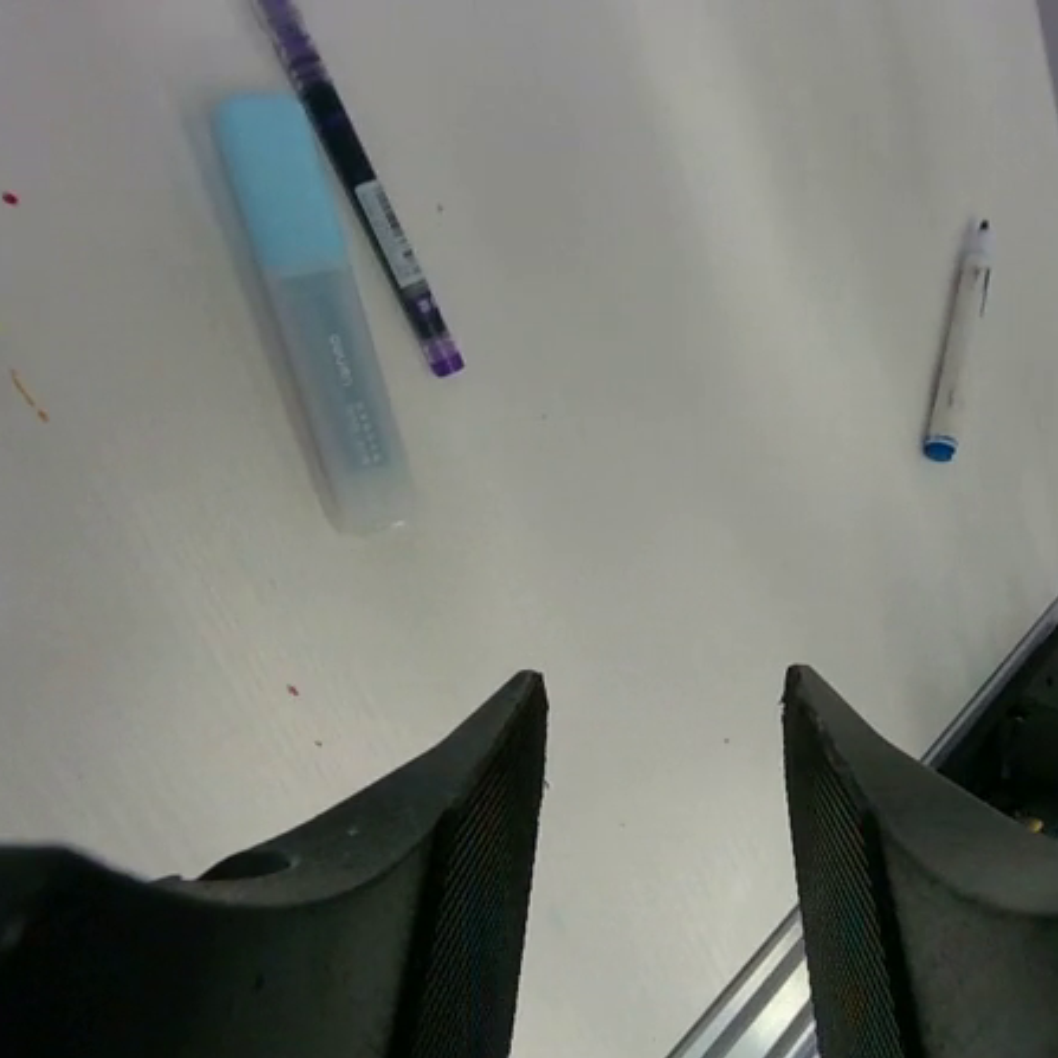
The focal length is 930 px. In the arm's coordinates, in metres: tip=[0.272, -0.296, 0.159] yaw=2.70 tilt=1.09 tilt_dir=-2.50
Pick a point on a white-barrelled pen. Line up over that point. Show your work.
White-barrelled pen: at (943, 439)
Going straight down, the gripper lands at: (303, 650)
Error right in the image ≈ 0.317 m
Error up in the image ≈ 0.094 m
Image right, in the arm's axes = (cos(yaw), sin(yaw)) = (cos(2.70), sin(2.70)) = (-0.904, 0.427)
Image up, in the arm's axes = (-sin(yaw), cos(yaw)) = (-0.427, -0.904)
Move = error right * image right + error up * image up = 0.317 * (-0.904, 0.427) + 0.094 * (-0.427, -0.904) = (-0.327, 0.050) m
Target = tip + move = (0.272, -0.296) + (-0.327, 0.050) = (-0.055, -0.246) m
Distance to move = sqrt((-0.327)^2 + 0.050^2) = 0.331 m
Lined up before the move (within 0.02 m)? 0.331 >= 0.02, so no
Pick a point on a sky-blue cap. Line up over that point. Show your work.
Sky-blue cap: at (268, 147)
Going straight down, the gripper lands at: (303, 650)
Error right in the image ≈ -0.017 m
Error up in the image ≈ 0.134 m
Image right, in the arm's axes = (cos(yaw), sin(yaw)) = (cos(2.70), sin(2.70)) = (-0.904, 0.427)
Image up, in the arm's axes = (-sin(yaw), cos(yaw)) = (-0.427, -0.904)
Move = error right * image right + error up * image up = -0.017 * (-0.904, 0.427) + 0.134 * (-0.427, -0.904) = (-0.042, -0.128) m
Target = tip + move = (0.272, -0.296) + (-0.042, -0.128) = (0.230, -0.424) m
Distance to move = sqrt((-0.042)^2 + (-0.128)^2) = 0.135 m
Lined up before the move (within 0.02 m)? 0.135 >= 0.02, so no
